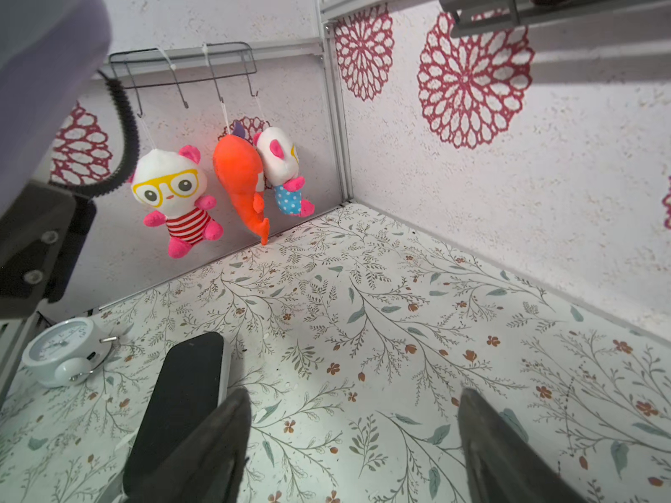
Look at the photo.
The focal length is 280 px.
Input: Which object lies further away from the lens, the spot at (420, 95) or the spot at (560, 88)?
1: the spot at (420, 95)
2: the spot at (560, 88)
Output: 1
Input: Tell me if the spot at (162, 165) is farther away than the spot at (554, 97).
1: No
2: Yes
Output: 2
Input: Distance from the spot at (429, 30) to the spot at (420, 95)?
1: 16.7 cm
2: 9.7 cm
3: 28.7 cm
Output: 2
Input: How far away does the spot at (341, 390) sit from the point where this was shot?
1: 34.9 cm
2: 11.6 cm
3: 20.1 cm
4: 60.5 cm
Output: 1
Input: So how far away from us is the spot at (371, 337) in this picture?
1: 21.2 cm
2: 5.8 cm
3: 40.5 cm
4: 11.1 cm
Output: 3
